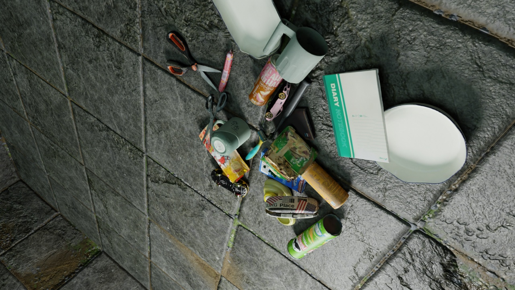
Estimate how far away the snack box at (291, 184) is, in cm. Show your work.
Opposite edges: (260, 156), (303, 192)
Physical span parallel to the image plane ≈ 17.1 cm
Span in pixels = √((303 - 260)² + (192 - 156)²) = 56 px
Focal length ≈ 370 px
Depth = focal length × physical span / span in pixels = 370 × 17.1 / 56 = 113.0 cm
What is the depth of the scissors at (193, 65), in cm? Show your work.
Opposite edges: (168, 33), (217, 90)
Physical span parallel to the image plane ≈ 22.8 cm
Span in pixels = √((217 - 168)² + (90 - 33)²) = 75 px
Depth = focal length × physical span / span in pixels = 370 × 22.8 / 75 = 112.5 cm
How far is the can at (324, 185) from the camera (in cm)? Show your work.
Opposite edges: (307, 167), (343, 203)
Physical span parallel to the image plane ≈ 14.3 cm
Span in pixels = √((343 - 307)² + (203 - 167)²) = 51 px
Depth = focal length × physical span / span in pixels = 370 × 14.3 / 51 = 103.7 cm
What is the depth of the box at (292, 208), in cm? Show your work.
Opposite edges: (265, 205), (318, 207)
Physical span parallel to the image plane ≈ 16.2 cm
Span in pixels = √((318 - 265)² + (207 - 205)²) = 53 px
Depth = focal length × physical span / span in pixels = 370 × 16.2 / 53 = 113.1 cm
